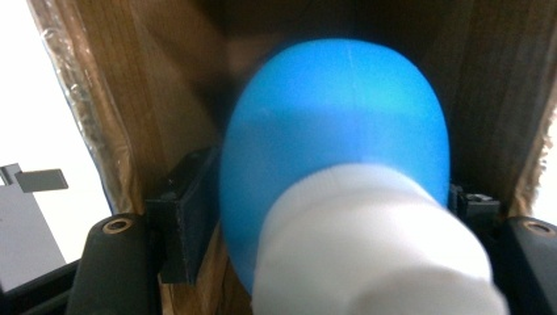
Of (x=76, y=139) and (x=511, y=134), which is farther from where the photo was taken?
(x=76, y=139)

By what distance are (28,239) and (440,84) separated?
396 mm

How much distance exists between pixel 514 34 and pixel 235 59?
0.559ft

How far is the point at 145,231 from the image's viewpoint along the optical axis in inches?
2.39

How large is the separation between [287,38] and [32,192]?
28.2cm

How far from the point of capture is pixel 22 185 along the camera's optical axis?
10.73 inches

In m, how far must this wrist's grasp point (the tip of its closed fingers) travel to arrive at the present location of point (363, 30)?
0.120

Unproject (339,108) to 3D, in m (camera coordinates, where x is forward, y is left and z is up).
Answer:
(0.061, -0.013, 0.011)

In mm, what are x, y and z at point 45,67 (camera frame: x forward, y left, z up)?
(223, 184, 71)

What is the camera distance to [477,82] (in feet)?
0.251

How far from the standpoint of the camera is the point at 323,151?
0.203 feet

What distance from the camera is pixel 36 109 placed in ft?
0.785

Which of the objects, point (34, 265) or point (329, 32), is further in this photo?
point (34, 265)

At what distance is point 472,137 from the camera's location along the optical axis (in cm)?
7.3

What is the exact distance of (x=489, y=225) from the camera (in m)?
0.064

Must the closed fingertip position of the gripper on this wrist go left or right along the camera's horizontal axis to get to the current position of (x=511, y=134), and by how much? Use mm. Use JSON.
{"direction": "right", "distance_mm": 45}

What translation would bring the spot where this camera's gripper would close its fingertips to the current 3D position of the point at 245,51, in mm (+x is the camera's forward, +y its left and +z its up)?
(91, 34, 84)

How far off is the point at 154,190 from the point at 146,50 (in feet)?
0.116

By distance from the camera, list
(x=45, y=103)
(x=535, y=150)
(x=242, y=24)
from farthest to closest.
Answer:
(x=45, y=103)
(x=242, y=24)
(x=535, y=150)

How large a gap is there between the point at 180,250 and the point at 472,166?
7.5 cm

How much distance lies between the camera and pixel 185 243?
0.219 feet

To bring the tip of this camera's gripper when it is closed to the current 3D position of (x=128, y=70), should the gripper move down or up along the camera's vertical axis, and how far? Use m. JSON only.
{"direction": "up", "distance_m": 0.027}

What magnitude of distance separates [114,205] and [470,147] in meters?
0.087

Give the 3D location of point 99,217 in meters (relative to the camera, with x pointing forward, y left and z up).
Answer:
(0.285, 0.181, -0.060)

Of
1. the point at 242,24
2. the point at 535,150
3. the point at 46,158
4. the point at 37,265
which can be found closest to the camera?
the point at 535,150

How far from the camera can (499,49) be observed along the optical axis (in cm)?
6.9

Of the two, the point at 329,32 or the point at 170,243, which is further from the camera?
the point at 329,32
